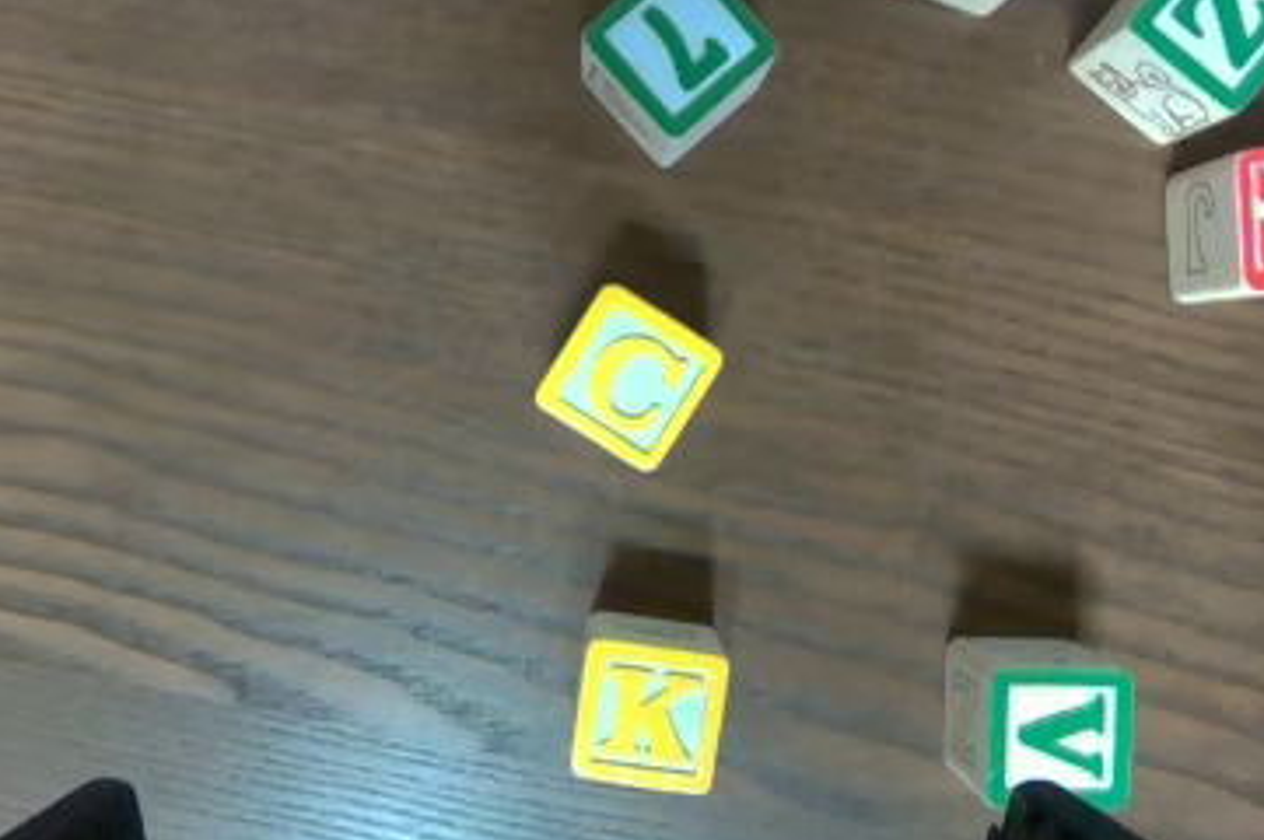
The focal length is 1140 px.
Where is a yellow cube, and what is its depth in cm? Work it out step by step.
Pixel: (639, 362)
Opposite edges: (590, 440), (666, 318)
Apparent span = sqrt((666 - 590)**2 + (440 - 318)**2) = 144 px
Real span ~ 3.0 cm
Distance = focal length * real span / apparent span = 1140 * 3.0 / 144 = 23.8 cm
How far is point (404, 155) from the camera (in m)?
0.27
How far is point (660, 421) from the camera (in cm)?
23.7
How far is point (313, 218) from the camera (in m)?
0.27
